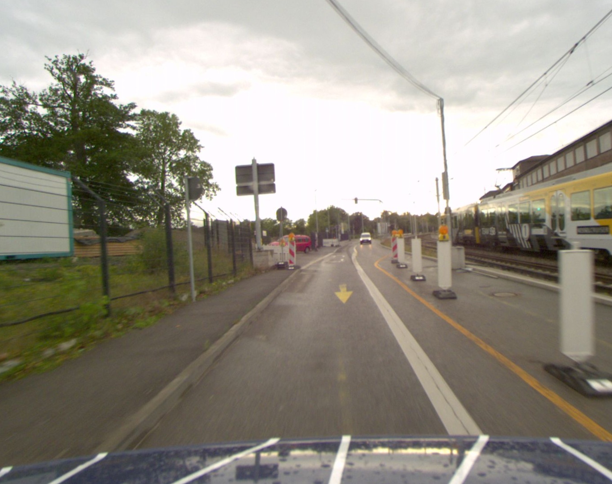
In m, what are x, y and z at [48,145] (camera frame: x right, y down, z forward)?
(-31.52, -12.07, 54.25)

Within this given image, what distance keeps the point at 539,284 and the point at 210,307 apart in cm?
839

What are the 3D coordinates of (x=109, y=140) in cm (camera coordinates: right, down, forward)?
(-2502, -1319, 5566)

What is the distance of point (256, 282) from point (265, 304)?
4528 millimetres

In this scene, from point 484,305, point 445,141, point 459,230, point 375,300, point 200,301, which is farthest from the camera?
point 459,230

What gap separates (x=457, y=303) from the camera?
883 centimetres

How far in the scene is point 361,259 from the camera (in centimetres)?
2487

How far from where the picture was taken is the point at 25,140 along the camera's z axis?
50637 mm

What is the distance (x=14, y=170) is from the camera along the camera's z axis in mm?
12156

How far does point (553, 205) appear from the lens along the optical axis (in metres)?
17.8

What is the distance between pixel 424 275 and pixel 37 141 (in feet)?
182

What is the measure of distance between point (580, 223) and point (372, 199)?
143 ft

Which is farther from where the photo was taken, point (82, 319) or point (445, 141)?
point (445, 141)

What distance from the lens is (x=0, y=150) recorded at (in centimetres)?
4845

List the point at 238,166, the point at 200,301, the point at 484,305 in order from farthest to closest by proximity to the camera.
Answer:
the point at 238,166
the point at 200,301
the point at 484,305

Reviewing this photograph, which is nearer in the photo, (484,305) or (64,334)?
(64,334)

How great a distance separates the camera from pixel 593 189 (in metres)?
14.4

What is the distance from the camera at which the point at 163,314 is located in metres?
8.62

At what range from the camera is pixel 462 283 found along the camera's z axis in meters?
11.8

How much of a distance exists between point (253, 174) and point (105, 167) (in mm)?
34381

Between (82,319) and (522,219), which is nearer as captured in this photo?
(82,319)

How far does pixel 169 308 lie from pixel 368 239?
194 ft

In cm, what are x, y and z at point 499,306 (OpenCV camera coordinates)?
(413, 136, 825)
